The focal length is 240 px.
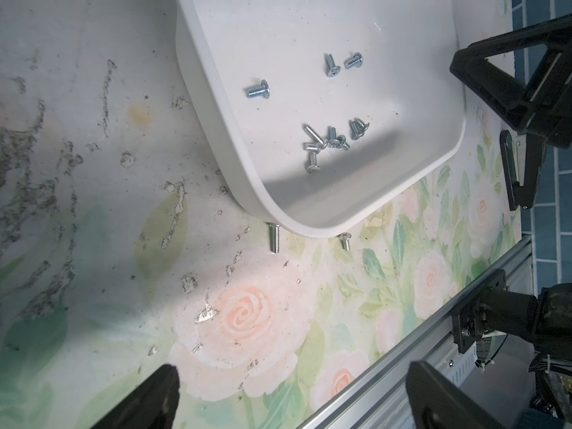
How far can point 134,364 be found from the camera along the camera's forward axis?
0.14 meters

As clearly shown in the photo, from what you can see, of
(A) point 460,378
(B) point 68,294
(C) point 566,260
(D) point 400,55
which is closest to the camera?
(B) point 68,294

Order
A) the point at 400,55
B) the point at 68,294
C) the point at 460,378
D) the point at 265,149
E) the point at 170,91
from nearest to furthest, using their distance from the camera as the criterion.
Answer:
the point at 68,294
the point at 170,91
the point at 265,149
the point at 400,55
the point at 460,378

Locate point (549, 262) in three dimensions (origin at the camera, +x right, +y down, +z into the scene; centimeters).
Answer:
(62.8, 10.6, 54.2)

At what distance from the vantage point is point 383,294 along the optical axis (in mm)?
266

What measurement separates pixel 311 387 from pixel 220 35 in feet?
0.90

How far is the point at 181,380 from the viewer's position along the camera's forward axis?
155mm

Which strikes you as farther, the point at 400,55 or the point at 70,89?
the point at 400,55

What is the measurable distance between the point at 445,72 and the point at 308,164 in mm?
155

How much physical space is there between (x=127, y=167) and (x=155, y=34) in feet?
0.25

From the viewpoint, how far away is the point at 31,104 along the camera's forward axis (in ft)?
0.41

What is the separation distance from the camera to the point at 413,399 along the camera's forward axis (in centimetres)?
7.7

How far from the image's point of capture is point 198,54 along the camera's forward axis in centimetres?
10.3

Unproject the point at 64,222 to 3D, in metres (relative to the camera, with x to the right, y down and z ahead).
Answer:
(-0.115, 0.004, 0.129)

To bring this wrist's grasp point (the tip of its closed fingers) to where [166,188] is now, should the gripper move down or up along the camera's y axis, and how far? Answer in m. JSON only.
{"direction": "up", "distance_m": 0.070}

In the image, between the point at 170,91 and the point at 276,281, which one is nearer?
the point at 170,91

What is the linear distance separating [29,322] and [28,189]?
0.06m

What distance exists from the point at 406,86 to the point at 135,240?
279 mm

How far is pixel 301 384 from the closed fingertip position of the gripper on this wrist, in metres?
0.14

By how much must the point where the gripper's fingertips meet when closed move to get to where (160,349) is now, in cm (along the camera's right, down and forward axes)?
(-8.2, 2.3, 5.7)

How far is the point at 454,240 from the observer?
35.8 centimetres

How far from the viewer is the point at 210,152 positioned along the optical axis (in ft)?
0.55

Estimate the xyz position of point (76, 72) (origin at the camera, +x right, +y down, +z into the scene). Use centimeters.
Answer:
(-10.9, -6.9, 13.4)

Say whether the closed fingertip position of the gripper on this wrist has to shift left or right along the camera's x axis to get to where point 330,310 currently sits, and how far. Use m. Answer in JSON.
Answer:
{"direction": "right", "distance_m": 0.039}

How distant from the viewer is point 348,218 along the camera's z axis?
0.484 feet

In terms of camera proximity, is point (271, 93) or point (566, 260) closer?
point (271, 93)

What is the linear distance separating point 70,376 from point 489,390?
0.63 m
